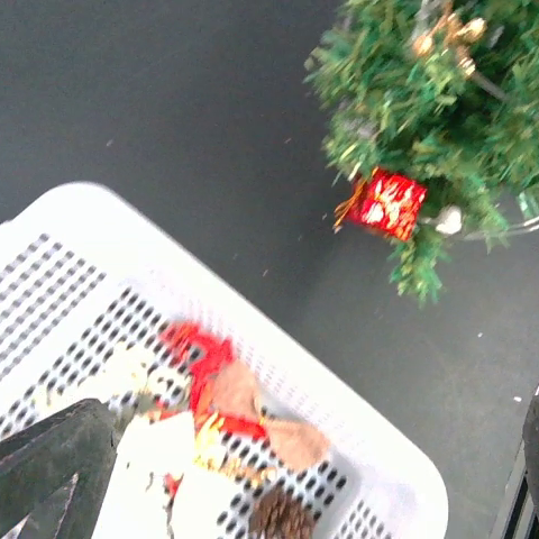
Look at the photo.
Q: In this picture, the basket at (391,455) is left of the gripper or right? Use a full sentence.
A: For alignment with the basket, the direction of travel is right.
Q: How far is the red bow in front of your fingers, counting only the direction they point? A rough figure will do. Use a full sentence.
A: In the gripper's forward direction, the gap from the tips to the red bow measures 8 inches.
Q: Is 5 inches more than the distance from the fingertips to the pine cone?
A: no
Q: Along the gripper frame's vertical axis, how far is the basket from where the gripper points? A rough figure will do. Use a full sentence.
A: Measured in the wrist cam image, the basket's vertical distance from the end effector's aim line is 6 inches down.
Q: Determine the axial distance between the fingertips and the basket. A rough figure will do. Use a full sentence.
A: Along where the gripper points, the separation between its tips and the basket is 5 inches.
